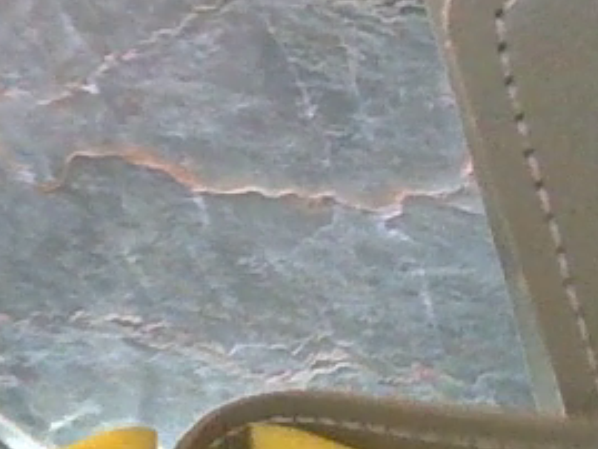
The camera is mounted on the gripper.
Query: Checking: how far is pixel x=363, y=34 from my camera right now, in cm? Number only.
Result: 12.4
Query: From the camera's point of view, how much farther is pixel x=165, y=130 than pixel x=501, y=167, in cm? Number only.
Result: 7.9
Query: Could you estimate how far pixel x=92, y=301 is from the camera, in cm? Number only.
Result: 20.5
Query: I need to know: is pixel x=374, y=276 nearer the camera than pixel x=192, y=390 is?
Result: yes
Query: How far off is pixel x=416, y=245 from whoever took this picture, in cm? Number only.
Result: 13.6
